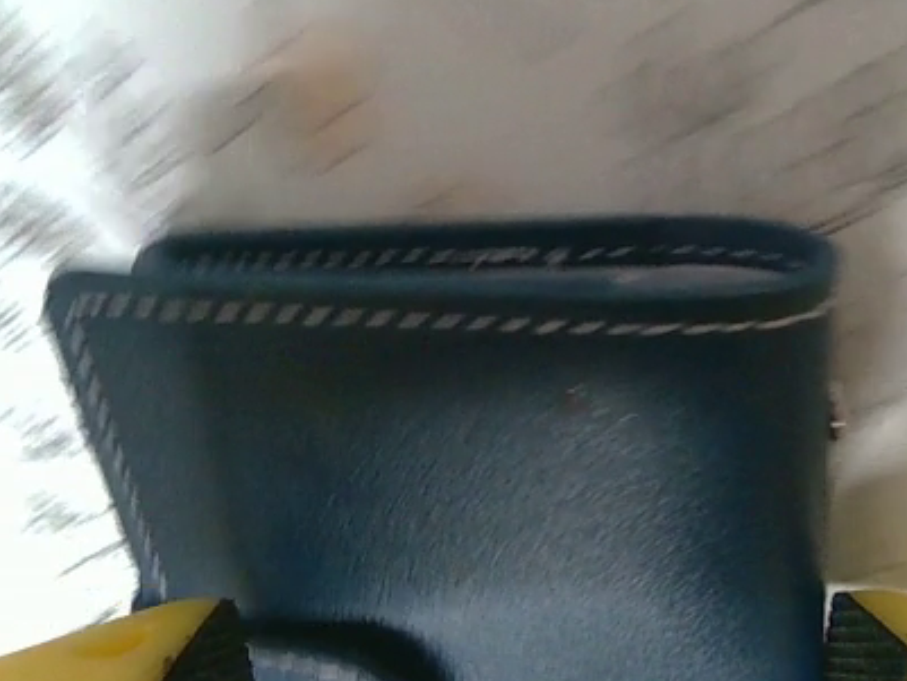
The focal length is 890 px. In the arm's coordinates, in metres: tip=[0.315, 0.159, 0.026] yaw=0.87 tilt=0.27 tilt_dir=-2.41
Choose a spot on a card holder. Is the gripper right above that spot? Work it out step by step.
Card holder: at (498, 503)
Where the gripper would land: (538, 634)
Gap right in the picture ≈ -0.004 m
Gap up in the picture ≈ 0.016 m
Picture right, in the arm's axes = (cos(yaw), sin(yaw)) = (cos(0.87), sin(0.87)) = (0.645, 0.764)
Picture up, in the arm's axes = (-sin(yaw), cos(yaw)) = (-0.764, 0.645)
Move = gap right * picture right + gap up * picture up = -0.004 * (0.645, 0.764) + 0.016 * (-0.764, 0.645) = (-0.015, 0.007) m
New position = tip + move = (0.315, 0.159) + (-0.015, 0.007) = (0.300, 0.166) m
Length of the move = sqrt((-0.015)^2 + 0.007^2) = 0.017 m
Lined up (within 0.02 m)? 0.017 < 0.02, so yes
